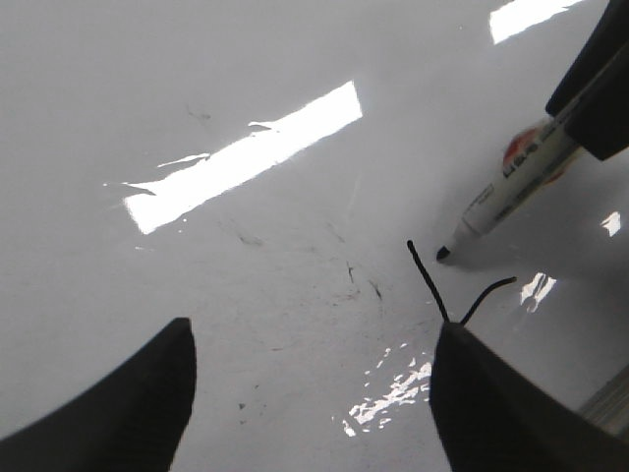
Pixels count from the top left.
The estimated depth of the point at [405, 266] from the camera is 23.7 cm.
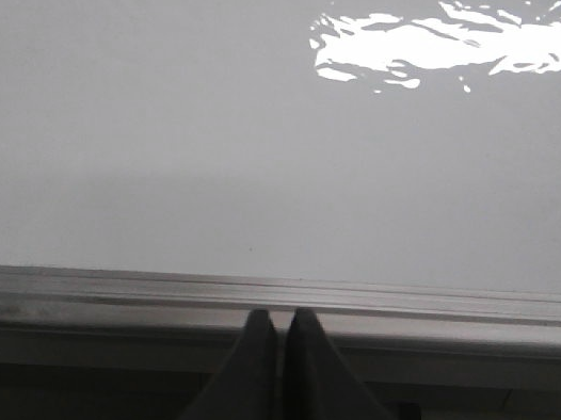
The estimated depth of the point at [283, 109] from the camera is 19.3 cm.
